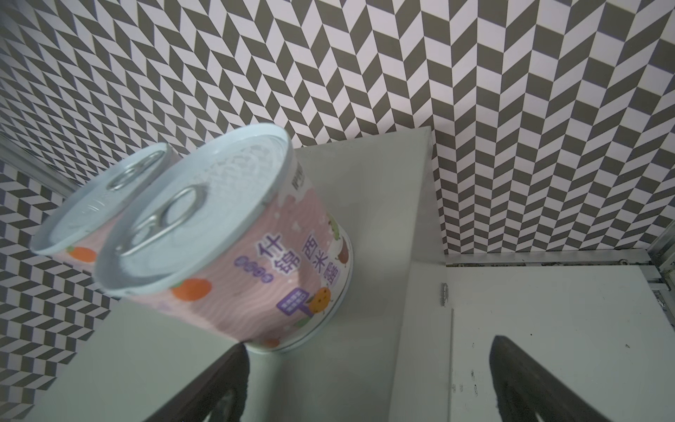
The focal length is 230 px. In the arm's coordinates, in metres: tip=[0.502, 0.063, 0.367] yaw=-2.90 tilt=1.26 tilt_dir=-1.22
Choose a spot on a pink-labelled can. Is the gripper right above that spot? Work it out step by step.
Pink-labelled can: at (228, 249)
Spot straight below the gripper: (359, 356)
Error right in the image ~ -0.018 m
Error up in the image ~ 0.012 m
Image right, in the arm's axes = (cos(yaw), sin(yaw)) = (cos(-2.90), sin(-2.90)) = (-0.971, -0.239)
Image up, in the arm's axes = (-sin(yaw), cos(yaw)) = (0.239, -0.971)
Move = error right * image right + error up * image up = -0.018 * (-0.971, -0.239) + 0.012 * (0.239, -0.971) = (0.020, -0.007) m
New position = tip + move = (0.502, 0.063) + (0.020, -0.007) = (0.522, 0.056) m
Distance to move = sqrt(0.020**2 + (-0.007)**2) = 0.021 m
Lined up (within 0.02 m)? 0.021 >= 0.02, so no
